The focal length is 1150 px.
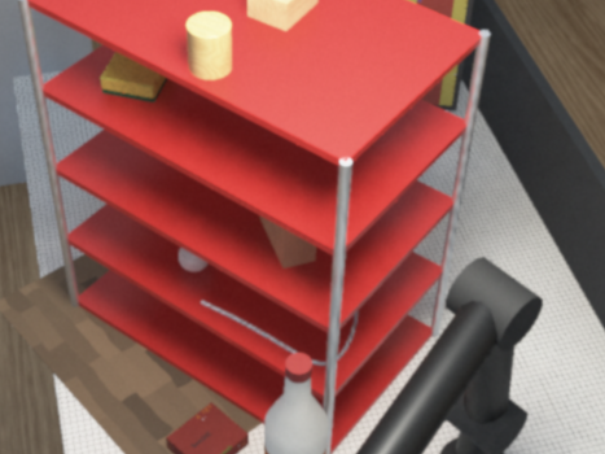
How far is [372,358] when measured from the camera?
65.47 inches

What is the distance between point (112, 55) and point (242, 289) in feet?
1.18

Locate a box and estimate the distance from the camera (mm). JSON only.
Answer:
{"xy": [207, 441], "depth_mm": 1539}

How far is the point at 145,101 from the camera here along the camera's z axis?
1427 mm

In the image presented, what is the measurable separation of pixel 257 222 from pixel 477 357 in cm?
39.8

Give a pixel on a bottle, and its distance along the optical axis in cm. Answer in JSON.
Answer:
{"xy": [294, 446], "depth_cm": 134.4}

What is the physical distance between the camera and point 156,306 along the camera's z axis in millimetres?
1721

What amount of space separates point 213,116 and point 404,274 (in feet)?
1.23

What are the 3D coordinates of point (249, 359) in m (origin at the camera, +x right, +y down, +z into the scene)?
(-0.076, 0.191, 1.656)

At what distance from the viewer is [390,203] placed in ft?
4.32

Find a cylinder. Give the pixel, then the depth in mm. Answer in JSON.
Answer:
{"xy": [209, 46], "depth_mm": 1214}

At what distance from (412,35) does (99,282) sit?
68.8 centimetres

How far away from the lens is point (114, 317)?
67.14 inches

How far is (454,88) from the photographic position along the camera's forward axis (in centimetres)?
185.7

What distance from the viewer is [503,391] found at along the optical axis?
1.35 metres

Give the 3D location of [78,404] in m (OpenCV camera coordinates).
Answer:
(-0.311, 0.246, 1.610)

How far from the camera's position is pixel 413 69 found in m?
1.27
